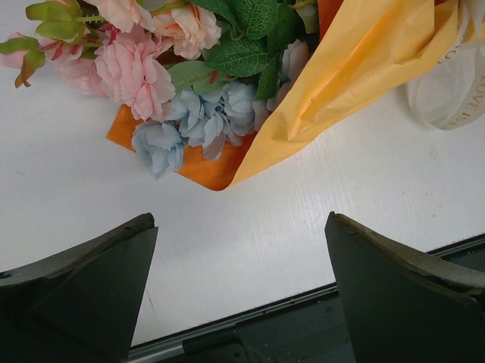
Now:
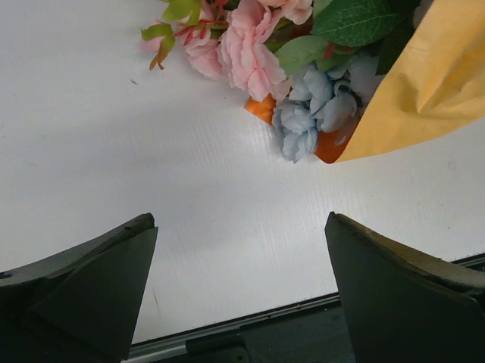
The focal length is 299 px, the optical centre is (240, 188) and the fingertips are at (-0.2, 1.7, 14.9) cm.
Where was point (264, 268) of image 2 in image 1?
[256, 264]
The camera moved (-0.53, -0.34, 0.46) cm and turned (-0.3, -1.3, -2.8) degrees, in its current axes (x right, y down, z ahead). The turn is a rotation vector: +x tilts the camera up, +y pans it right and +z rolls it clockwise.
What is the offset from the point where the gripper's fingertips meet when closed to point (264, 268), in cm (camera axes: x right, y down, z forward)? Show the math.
Same point in image 1: (256, 264)
Lens distortion: small
Without the rotation = (256, 264) rotated by (0.3, 1.3, 2.8) degrees = (259, 263)
Disparity in x = 259 − 264 = -5 px, too small to triangulate
Estimated depth ≈ 32.7 cm
Right of the camera = (x − centre x) × depth / focal length = (264 − 240) × 32.7 / 299 = 2.6 cm
Down from the camera = (y − centre y) × depth / focal length = (268 − 188) × 32.7 / 299 = 8.7 cm
Offset = (right, down, depth) − fingertips = (2.6, 8.7, 32.7) − (-0.2, 1.7, 14.9) = (2.8, 7.0, 17.8) cm
Would closing now pinch that exact spot? no
